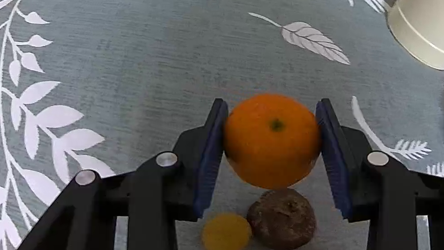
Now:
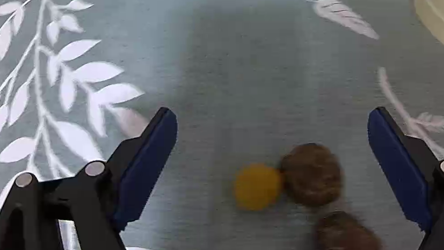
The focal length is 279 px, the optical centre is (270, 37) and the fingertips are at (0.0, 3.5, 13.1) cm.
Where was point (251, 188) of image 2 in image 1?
[221, 237]
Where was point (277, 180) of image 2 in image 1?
[247, 228]
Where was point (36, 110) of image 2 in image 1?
[3, 157]
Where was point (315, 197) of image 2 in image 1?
[287, 242]
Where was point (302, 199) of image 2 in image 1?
[274, 244]
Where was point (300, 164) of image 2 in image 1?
[270, 211]
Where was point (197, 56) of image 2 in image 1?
[160, 97]
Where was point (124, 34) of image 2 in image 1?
[85, 74]
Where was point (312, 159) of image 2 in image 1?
[283, 206]
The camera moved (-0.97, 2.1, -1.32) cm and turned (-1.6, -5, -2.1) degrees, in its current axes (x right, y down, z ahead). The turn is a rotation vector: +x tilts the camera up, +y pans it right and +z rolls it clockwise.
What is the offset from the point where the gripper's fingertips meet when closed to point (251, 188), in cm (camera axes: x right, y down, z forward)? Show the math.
Same point in image 1: (221, 237)
Lens distortion: too large to triangulate
Depth ~ 13.7 cm
Right of the camera ~ -1.0 cm
Down from the camera ~ 8.3 cm
Offset = (right, down, depth) - fingertips = (-1.0, 8.3, 13.7) - (0.0, 3.5, 13.1) = (-1.0, 4.8, 0.6) cm
If I closed now, would that point be between the fingertips? no
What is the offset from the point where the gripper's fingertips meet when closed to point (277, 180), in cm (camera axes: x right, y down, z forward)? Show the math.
Same point in image 1: (247, 228)
Lens distortion: too large to triangulate
Depth ~ 14.4 cm
Right of the camera ~ 0.4 cm
Down from the camera ~ 8.2 cm
Offset = (right, down, depth) - fingertips = (0.4, 8.2, 14.4) - (0.0, 3.5, 13.1) = (0.4, 4.7, 1.3) cm
If I closed now, would that point be between the fingertips? no
